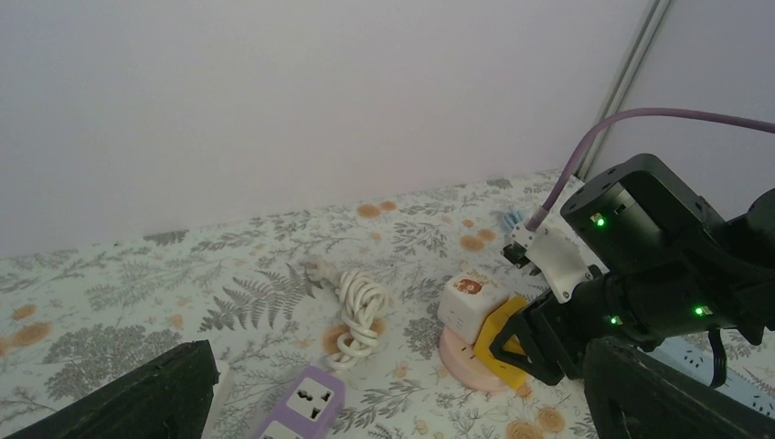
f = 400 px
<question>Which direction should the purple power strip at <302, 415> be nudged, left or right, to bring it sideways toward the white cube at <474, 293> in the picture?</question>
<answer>Right.</answer>
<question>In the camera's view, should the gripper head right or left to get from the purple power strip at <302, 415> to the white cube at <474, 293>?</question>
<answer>Right.</answer>
